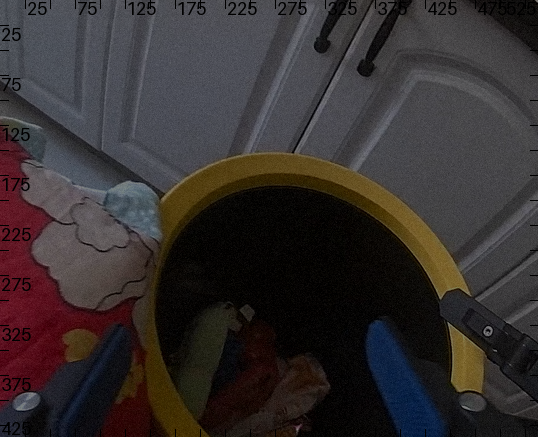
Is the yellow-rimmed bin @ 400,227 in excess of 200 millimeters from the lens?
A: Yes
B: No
A
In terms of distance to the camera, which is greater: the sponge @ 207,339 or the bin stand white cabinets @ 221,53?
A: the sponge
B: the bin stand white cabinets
B
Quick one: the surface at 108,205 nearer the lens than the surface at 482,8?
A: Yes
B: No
A
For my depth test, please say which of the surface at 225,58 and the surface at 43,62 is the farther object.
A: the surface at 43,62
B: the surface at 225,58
A
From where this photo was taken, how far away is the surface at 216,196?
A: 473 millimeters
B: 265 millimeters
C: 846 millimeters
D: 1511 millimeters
B
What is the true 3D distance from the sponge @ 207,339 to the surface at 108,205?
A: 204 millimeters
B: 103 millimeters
A
